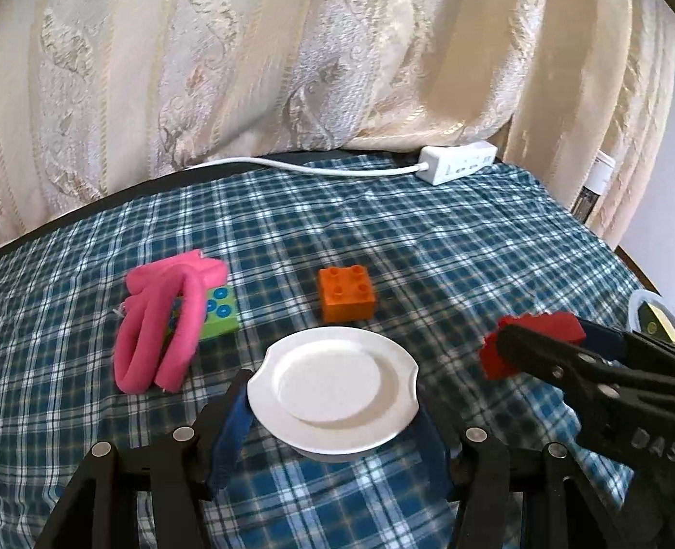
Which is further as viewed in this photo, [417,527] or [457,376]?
[457,376]

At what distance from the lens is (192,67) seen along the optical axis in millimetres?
240

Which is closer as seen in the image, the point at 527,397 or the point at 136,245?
the point at 527,397

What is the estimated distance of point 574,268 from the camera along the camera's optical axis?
0.261 metres

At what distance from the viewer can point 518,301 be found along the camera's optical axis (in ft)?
0.710

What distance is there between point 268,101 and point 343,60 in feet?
0.308

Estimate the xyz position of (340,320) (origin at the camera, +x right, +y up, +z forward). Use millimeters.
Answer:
(2, -29, 187)

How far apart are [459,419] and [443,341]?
10.9 cm

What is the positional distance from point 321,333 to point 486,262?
0.193 meters

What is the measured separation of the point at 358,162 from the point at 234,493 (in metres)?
0.375

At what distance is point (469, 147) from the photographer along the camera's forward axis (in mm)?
369

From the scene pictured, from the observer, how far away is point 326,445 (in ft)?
0.263

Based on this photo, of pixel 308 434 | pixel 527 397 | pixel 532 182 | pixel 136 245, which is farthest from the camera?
pixel 532 182

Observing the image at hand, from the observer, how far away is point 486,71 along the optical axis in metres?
0.276

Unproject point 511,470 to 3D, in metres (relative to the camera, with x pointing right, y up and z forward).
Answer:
(0.048, -0.052, 0.058)

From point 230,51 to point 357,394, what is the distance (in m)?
0.348

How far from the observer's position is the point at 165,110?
0.259 metres

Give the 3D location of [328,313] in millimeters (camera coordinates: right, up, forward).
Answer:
(-6, -24, 180)

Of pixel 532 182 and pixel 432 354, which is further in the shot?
pixel 532 182

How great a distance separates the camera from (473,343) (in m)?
0.184

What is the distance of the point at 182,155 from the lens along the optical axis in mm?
316

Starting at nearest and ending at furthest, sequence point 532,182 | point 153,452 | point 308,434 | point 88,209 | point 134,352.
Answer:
point 153,452 < point 308,434 < point 134,352 < point 88,209 < point 532,182

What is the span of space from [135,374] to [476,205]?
370mm
